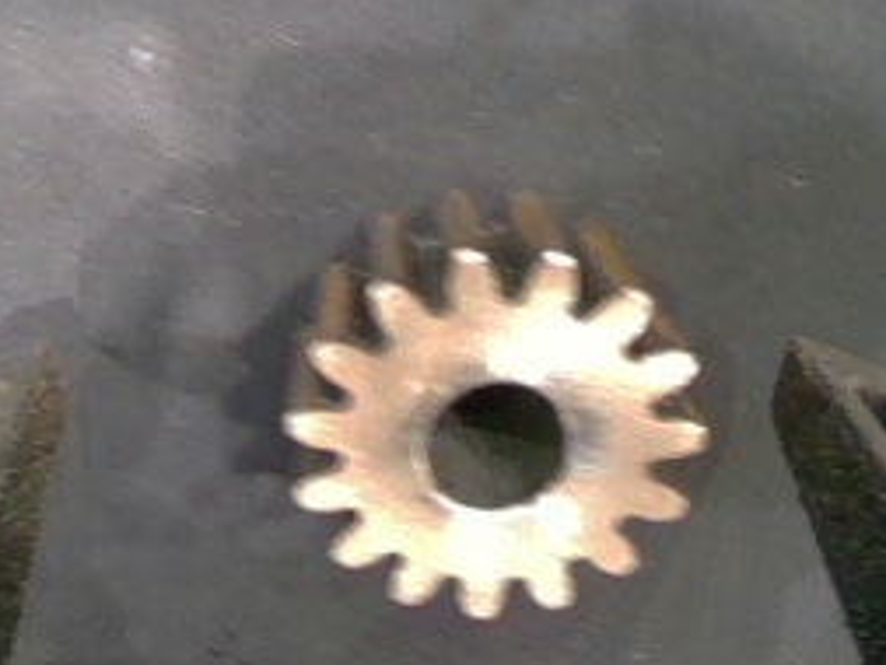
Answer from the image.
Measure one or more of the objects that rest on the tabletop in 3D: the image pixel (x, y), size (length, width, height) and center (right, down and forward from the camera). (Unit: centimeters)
1. brass gear: [555, 323], [3.9, 3.8, 2.6], [0.4, 0.6, 12.4] cm

